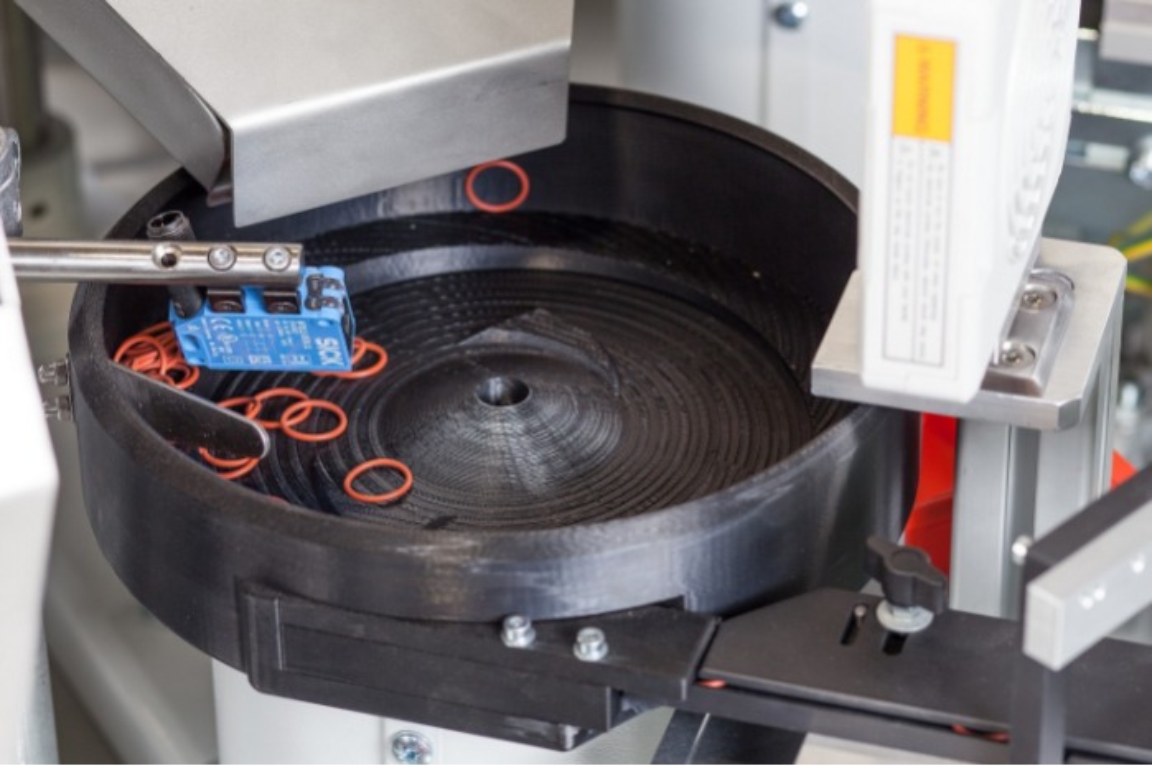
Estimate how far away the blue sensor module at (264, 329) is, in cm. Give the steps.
Opposite edges: (169, 319), (354, 319)
Actual size ≈ 5.2 cm
Size in pixels = 354 − 169 = 185 px
Focal length ≈ 2790 px
Depth = focal length × actual size / size in pixels = 2790 × 5.2 / 185 = 78.4 cm
